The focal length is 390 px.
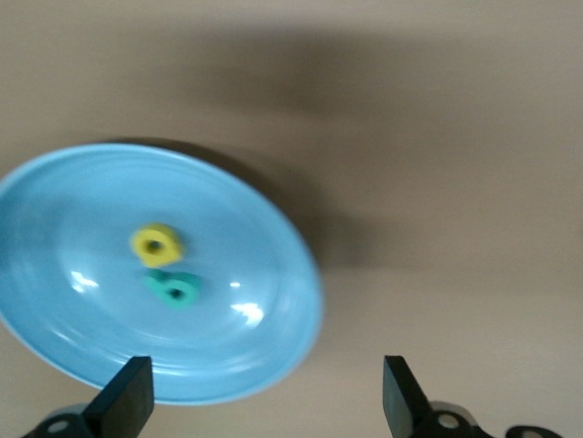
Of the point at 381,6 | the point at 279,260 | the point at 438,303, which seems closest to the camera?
the point at 381,6

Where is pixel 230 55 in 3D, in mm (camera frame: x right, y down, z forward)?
(-29, -77, 183)

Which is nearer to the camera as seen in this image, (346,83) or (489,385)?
(346,83)

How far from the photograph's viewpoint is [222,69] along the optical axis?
18.7cm

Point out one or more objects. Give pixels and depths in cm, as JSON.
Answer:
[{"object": "round blue plate", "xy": [59, 322], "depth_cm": 26.1}]

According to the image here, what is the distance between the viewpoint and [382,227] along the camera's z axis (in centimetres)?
23.1

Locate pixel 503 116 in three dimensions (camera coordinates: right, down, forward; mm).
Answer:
(108, -52, 196)

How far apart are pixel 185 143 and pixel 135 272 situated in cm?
9.5

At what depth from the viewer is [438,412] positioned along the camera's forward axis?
0.110 meters

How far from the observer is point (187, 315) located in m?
0.265

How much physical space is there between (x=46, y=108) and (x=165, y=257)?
99 millimetres

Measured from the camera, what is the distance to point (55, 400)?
1.077ft

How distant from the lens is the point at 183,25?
17.7 centimetres

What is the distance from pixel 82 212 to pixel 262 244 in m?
0.105

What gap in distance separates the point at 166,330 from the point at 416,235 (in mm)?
180

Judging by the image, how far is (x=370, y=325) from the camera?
274 mm

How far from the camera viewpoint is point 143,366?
14.2 cm

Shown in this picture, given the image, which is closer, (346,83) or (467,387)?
(346,83)
